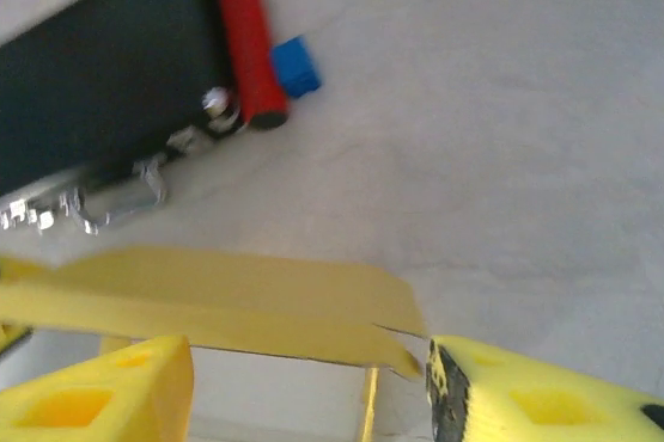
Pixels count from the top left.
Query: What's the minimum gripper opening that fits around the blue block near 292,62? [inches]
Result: roughly 1.3 in
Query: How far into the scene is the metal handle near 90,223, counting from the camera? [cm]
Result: roughly 47.8 cm
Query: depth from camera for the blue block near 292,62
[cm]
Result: roughly 41.6 cm
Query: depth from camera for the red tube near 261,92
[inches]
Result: roughly 16.3 in
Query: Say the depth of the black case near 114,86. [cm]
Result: roughly 44.2 cm
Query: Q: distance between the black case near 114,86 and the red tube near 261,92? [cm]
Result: roughly 14.5 cm
